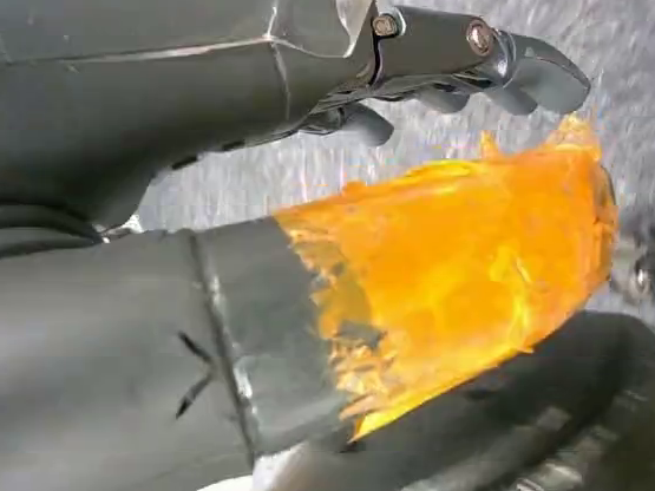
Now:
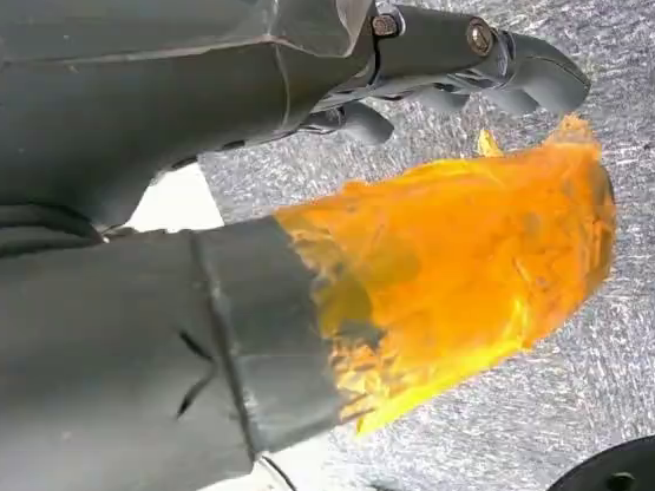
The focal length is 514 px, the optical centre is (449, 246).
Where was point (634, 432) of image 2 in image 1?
out of view
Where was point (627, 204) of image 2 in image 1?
hidden
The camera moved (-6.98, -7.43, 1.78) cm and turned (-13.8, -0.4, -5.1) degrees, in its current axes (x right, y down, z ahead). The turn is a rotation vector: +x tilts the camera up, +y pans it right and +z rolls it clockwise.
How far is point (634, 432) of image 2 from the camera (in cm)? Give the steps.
In image 1: out of view, so can't triangulate
Estimated depth ≈ 72.0 cm
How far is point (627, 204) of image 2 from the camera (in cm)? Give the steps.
In image 1: hidden, so can't triangulate
Estimated depth ≈ 59.8 cm
